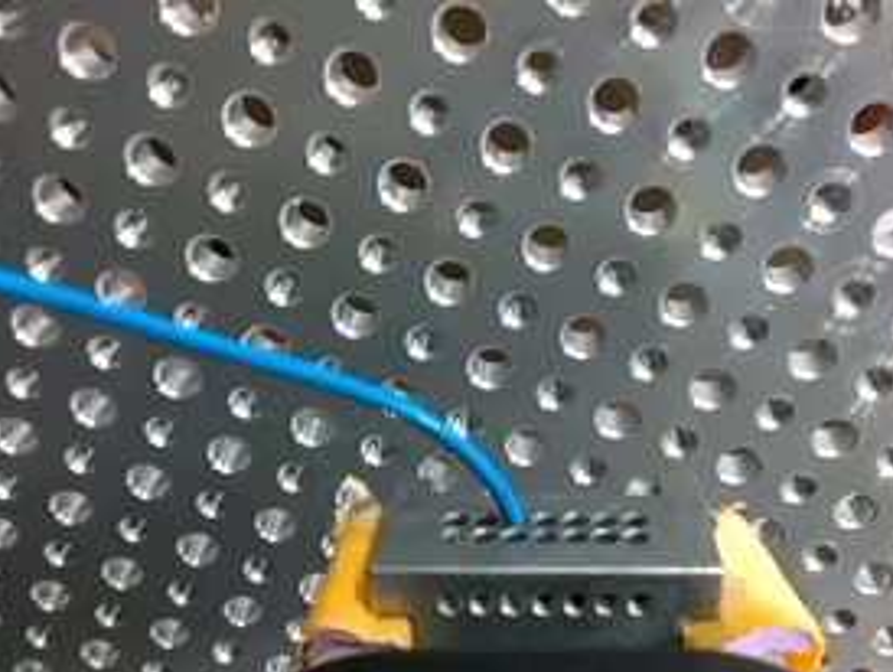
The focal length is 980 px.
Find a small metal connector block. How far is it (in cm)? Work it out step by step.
Pixel: (588, 579)
Endpoints: (373, 572), (721, 572)
Apparent size = 721 - 373 = 348 px
Real size ≈ 3.9 cm
Depth = focal length × real size / apparent size = 980 × 3.9 / 348 = 11.0 cm
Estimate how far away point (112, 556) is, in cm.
22.4
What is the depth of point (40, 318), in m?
0.195
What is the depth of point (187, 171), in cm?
17.6
